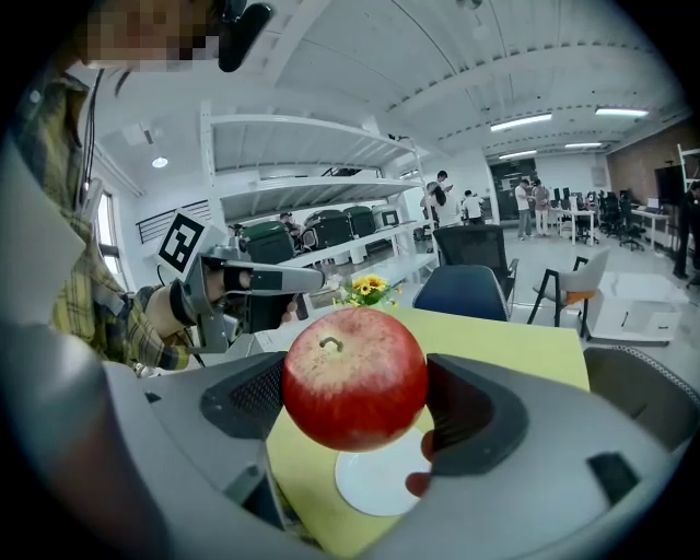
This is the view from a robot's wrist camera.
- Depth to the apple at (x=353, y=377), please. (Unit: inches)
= 2.5
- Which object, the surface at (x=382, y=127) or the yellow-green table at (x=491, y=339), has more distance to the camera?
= surface at (x=382, y=127)
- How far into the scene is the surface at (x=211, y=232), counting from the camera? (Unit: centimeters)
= 15.6
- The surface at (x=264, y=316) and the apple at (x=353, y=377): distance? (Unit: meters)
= 0.180
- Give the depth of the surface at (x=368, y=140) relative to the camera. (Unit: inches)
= 46.1
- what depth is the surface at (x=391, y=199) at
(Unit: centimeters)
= 204.8
